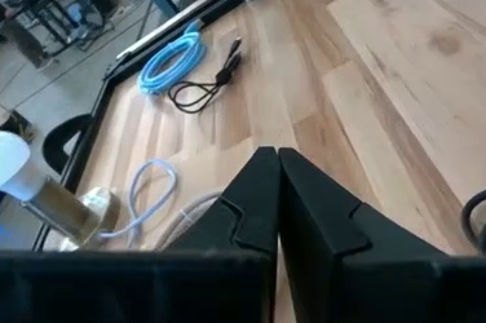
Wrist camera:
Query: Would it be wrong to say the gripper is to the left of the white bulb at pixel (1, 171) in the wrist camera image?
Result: Yes
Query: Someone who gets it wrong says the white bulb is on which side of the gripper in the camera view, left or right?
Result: Right
